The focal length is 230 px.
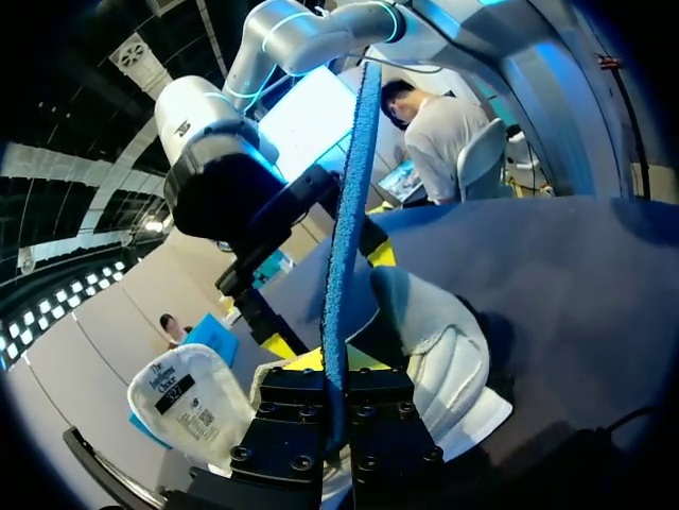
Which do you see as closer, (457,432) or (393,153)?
(457,432)

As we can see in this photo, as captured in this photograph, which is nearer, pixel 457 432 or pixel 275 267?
pixel 457 432

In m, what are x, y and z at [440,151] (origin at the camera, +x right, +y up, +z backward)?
(0.371, 0.391, -0.682)

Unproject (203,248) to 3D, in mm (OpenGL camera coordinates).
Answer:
(-1586, 139, -2306)

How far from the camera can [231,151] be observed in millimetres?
99

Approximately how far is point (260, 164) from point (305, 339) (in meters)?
0.33

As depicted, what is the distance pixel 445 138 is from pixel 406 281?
791 mm

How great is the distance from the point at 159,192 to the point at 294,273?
20.792 feet

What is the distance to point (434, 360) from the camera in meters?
0.08

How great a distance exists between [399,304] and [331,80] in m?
1.94

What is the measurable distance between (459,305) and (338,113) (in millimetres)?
1877

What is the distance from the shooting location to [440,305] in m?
0.09

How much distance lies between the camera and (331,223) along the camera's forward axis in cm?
225.3

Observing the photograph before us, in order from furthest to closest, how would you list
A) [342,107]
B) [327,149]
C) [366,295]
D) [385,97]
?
[327,149]
[342,107]
[385,97]
[366,295]

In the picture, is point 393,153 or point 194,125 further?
point 393,153

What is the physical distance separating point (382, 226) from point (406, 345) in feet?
1.72

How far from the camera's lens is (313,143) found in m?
1.71

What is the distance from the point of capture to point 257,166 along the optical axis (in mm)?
117

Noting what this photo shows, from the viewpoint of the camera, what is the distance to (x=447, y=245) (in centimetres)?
30.2

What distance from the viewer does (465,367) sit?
84 mm

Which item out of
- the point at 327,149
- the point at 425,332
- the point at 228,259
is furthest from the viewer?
the point at 228,259

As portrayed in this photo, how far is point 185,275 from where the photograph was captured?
2297 mm

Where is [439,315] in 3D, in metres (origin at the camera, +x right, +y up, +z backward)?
(0.045, -0.024, -0.090)
